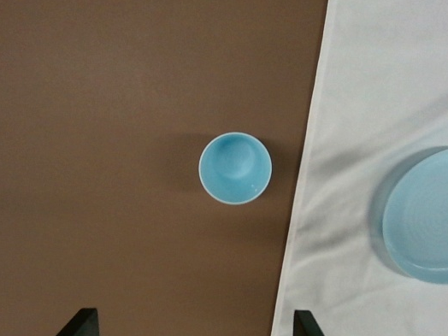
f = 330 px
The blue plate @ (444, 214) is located 0.413 m from the end effector's fingertips.
